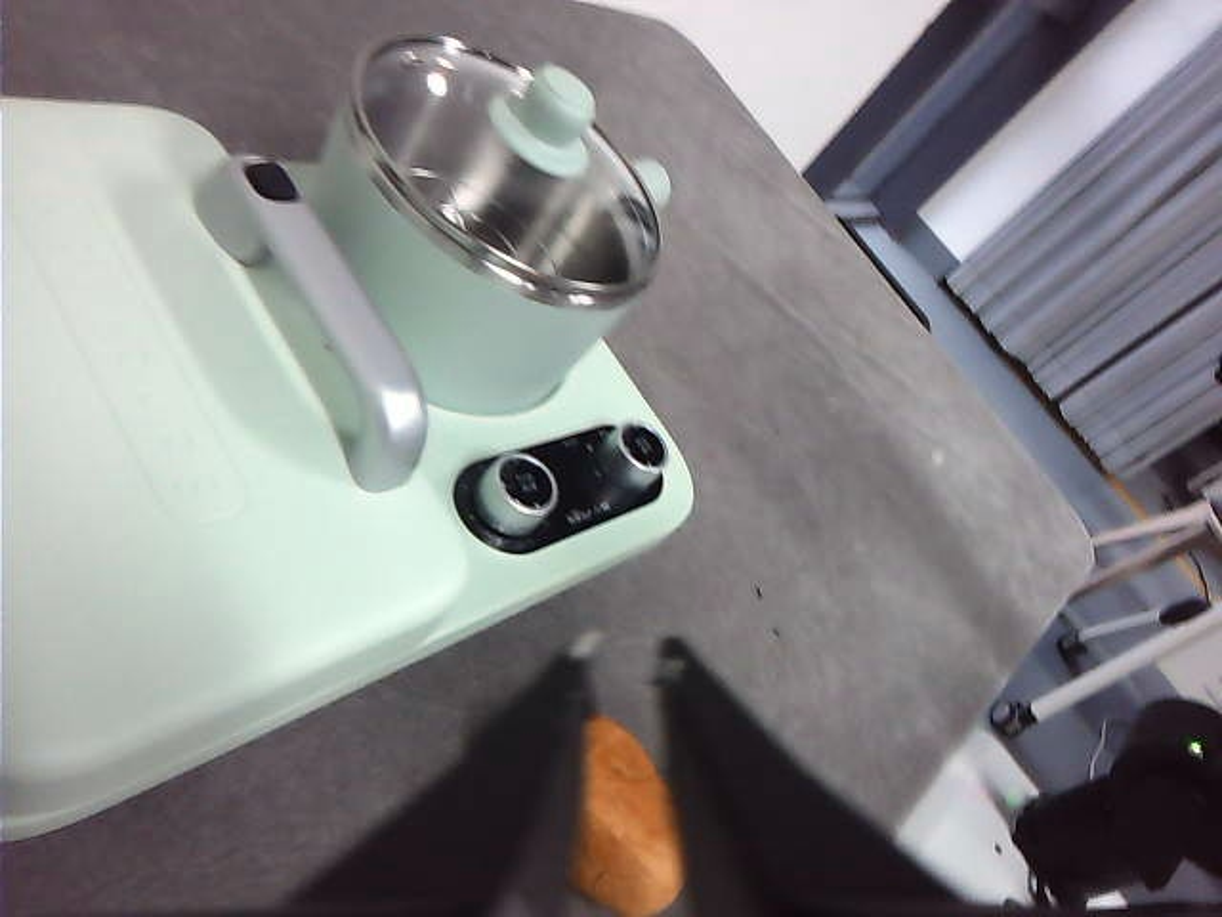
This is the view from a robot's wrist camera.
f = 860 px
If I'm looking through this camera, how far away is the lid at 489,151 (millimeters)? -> 382 millimeters
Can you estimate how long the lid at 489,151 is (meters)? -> 0.153 meters
